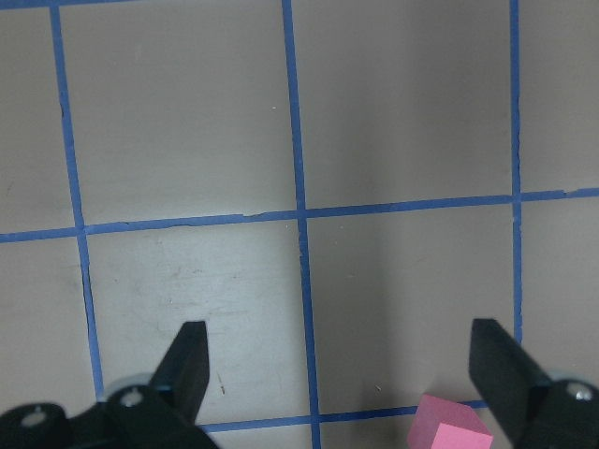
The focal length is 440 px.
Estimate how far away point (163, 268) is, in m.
0.48
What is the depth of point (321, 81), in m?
0.46
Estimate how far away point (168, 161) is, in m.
0.46
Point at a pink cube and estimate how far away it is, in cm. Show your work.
Location: (445, 425)
Opposite edges: (414, 421), (481, 421)
Size in pixels = 481 - 414 = 67 px
True size ≈ 7.2 cm
Depth = focal length * true size / size in pixels = 440 * 7.2 / 67 = 47.3 cm
